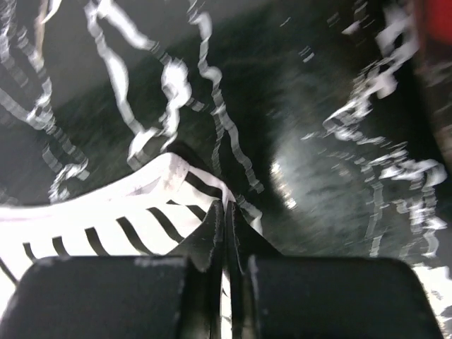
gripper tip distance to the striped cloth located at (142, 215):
51 mm
